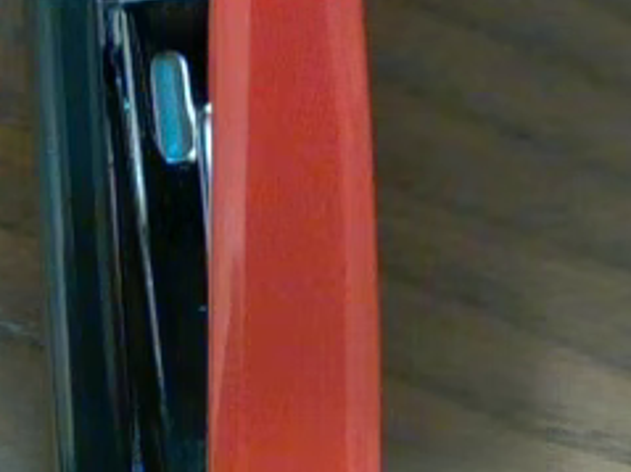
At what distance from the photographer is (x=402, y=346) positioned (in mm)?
93

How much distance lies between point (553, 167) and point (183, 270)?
0.039m

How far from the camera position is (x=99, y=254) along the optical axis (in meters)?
0.077

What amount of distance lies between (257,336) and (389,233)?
0.070 feet

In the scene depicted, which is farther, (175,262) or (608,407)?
(608,407)

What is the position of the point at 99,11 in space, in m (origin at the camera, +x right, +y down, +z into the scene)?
(-0.019, -0.020, 0.075)

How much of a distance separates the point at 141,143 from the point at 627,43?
0.159 ft

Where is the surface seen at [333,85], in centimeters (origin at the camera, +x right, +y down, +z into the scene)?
(0.1, -1.3, 7.5)

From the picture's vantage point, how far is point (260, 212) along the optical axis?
7.4 centimetres

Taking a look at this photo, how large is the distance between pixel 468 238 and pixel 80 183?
4.0 cm

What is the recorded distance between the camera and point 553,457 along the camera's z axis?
0.102m

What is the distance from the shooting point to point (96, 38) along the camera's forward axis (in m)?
0.075

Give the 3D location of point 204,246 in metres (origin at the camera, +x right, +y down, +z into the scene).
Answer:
(-0.011, 0.001, 0.080)

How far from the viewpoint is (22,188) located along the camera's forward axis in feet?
0.260

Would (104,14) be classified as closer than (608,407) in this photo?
Yes

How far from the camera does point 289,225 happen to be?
0.075 m

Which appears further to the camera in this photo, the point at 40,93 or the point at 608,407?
the point at 608,407

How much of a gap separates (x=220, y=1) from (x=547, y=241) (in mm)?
43

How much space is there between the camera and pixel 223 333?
0.074 metres

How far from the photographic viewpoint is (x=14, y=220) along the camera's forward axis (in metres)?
0.080
